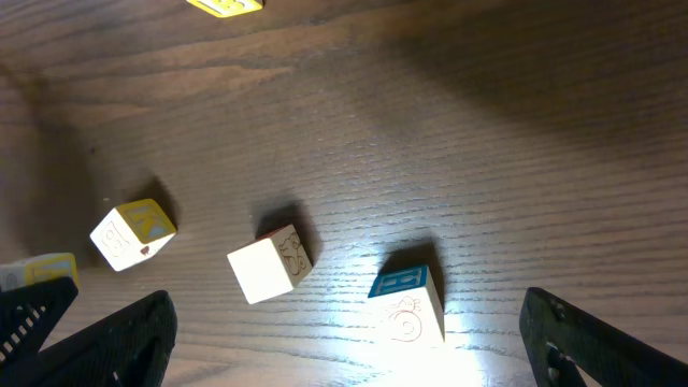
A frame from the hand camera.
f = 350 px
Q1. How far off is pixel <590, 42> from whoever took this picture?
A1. 0.153m.

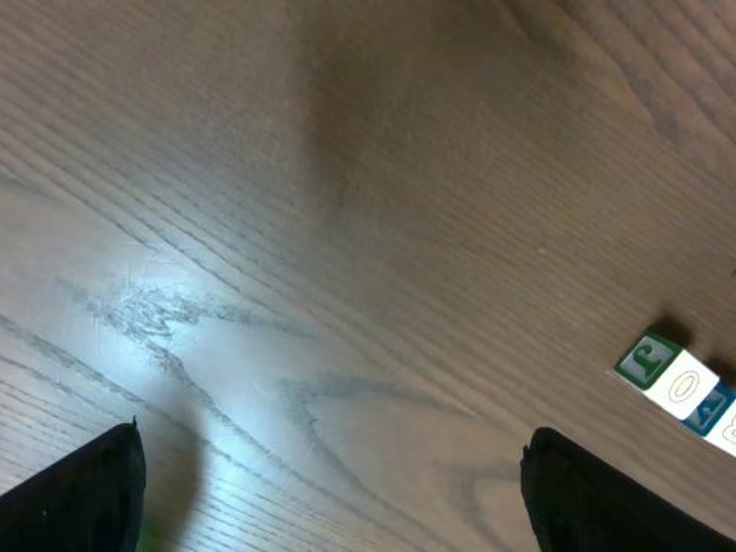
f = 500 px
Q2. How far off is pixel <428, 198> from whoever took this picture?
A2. 0.256m.

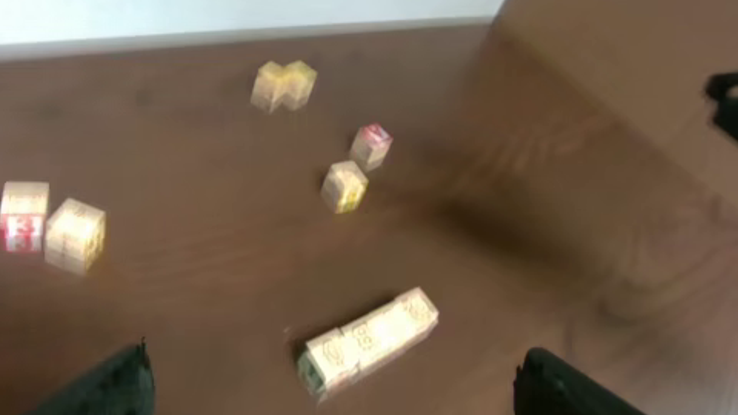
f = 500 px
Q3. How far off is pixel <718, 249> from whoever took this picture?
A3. 0.748m.

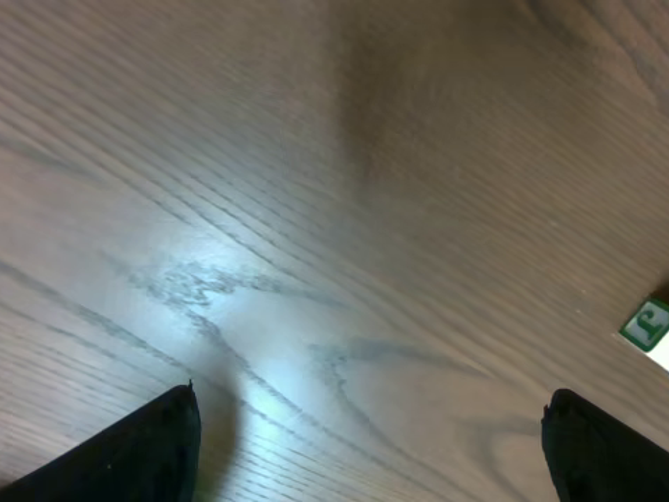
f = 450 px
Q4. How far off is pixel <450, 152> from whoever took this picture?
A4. 0.239m.

